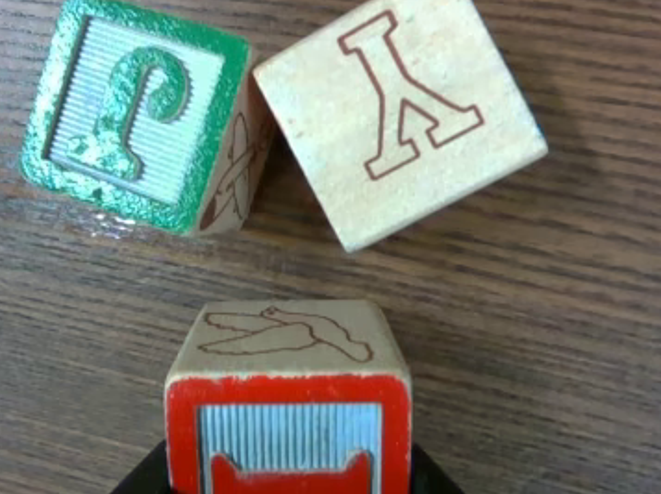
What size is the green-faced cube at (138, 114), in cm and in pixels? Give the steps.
True size ≈ 3.7 cm
Edges: (39, 85), (264, 151)
Size in the image = √((264 - 39)² + (151 - 85)²) = 234 px
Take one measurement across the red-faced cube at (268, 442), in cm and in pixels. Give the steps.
True size ≈ 2.9 cm
Edges: (169, 442), (410, 442)
Size in the image = 410 - 169 = 241 px
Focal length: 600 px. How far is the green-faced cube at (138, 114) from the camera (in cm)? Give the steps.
Depth = focal length × true size / size in the image = 600 × 3.7 / 234 = 9.5 cm
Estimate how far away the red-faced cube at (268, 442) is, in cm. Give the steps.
Depth = focal length × true size / size in the image = 600 × 2.9 / 241 = 7.2 cm
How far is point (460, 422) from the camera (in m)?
0.112
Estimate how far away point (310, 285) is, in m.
0.115
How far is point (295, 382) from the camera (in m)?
0.072
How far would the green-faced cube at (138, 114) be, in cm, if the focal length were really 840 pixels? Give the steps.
Depth = focal length × true size / size in the image = 840 × 3.7 / 234 = 13.3 cm
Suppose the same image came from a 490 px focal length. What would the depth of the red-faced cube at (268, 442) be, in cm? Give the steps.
Depth = focal length × true size / size in the image = 490 × 2.9 / 241 = 5.9 cm
